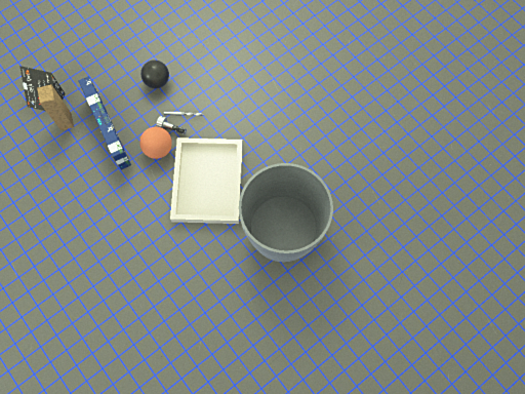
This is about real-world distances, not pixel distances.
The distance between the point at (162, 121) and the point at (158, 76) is 6.4 centimeters.
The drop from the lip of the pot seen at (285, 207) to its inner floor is 8.8 centimeters.
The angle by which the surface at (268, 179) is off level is 85°.
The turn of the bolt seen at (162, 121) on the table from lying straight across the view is 21°.
